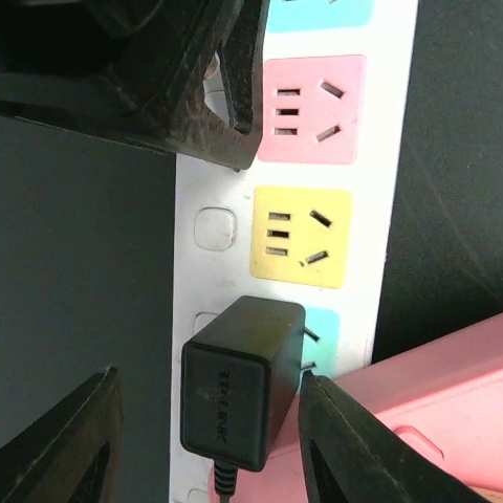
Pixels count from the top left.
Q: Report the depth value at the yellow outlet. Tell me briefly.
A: 5.5 in from the camera.
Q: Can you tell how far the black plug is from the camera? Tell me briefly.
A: I'd estimate 4.2 in.
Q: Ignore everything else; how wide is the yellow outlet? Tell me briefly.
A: The yellow outlet: about 1.3 in.
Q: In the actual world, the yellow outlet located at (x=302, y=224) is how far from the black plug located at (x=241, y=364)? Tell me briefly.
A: Straight line: 2.2 in.
